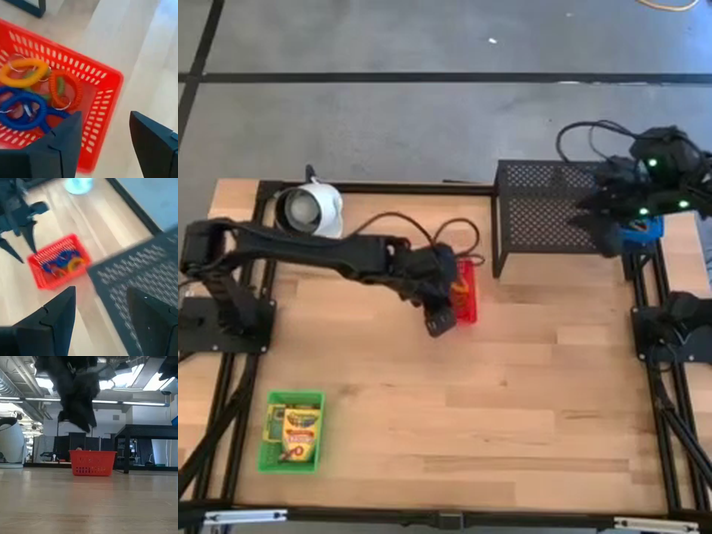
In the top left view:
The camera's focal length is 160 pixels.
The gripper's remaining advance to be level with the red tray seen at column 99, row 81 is 4 in.
